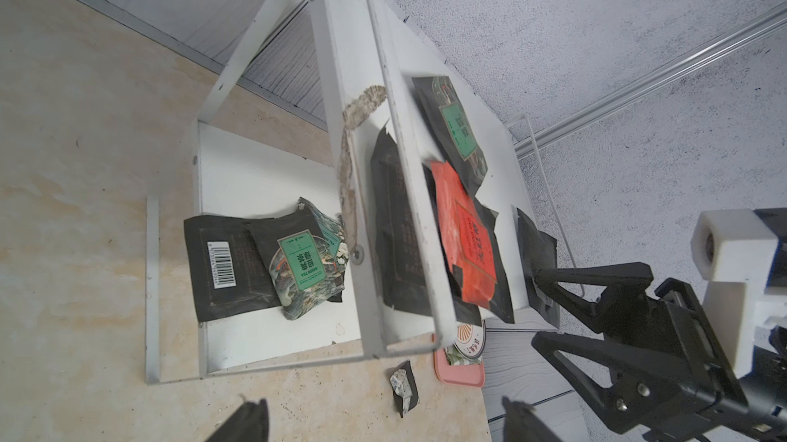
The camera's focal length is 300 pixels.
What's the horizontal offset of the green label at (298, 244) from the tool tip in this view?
Left: 7.1 cm.
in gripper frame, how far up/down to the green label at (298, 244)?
Down: 4.6 cm.
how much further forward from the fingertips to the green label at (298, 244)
19.2 cm.
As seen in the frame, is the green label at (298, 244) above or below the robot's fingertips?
Above.
